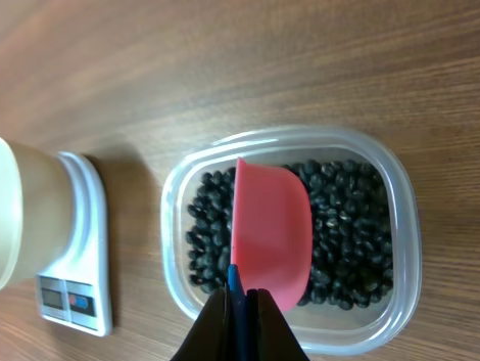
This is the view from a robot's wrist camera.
The horizontal offset in the image from the tool tip to the bowl seen at x=335, y=331 is 48 millimetres to the right.
In the gripper's camera frame, the direction toward the bowl seen at x=335, y=331 is down.
Measured along the approach axis, the fingertips are short of the bowl seen at x=335, y=331 by 52 millimetres.
